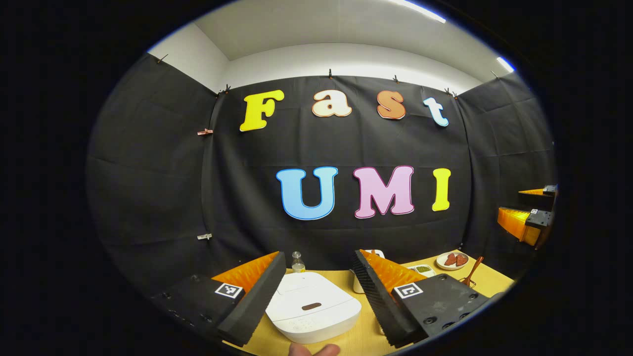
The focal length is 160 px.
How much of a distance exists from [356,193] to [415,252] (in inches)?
21.79

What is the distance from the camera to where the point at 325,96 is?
86.8 cm

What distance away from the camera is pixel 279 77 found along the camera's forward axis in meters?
0.895

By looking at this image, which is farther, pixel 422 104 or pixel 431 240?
pixel 422 104

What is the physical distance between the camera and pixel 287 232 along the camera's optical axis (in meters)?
0.824

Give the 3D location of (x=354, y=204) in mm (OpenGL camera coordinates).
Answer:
(202, -147, -823)

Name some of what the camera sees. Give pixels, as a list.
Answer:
- bench (363,336)

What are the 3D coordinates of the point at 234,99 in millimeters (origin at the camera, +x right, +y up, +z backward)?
(-588, 661, -875)

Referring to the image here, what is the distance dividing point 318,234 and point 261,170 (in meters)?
0.513

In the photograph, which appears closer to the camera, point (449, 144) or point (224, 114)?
point (449, 144)

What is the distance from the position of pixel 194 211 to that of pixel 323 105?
1060mm

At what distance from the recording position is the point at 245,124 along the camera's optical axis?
86.2 centimetres

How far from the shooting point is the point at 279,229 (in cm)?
82.6

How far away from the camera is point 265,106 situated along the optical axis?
867 mm

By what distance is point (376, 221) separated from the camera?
79.9 centimetres

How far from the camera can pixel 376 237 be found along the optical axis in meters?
0.785

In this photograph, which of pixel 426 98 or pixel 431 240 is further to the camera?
pixel 426 98

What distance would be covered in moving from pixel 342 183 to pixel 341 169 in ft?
0.266
